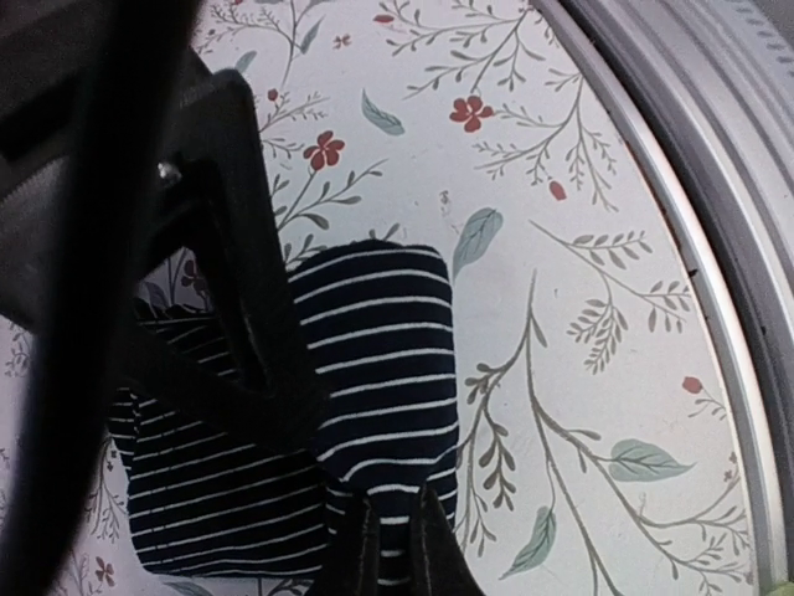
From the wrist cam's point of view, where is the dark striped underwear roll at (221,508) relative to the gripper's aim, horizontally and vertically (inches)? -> left: 2in, then down: 1in
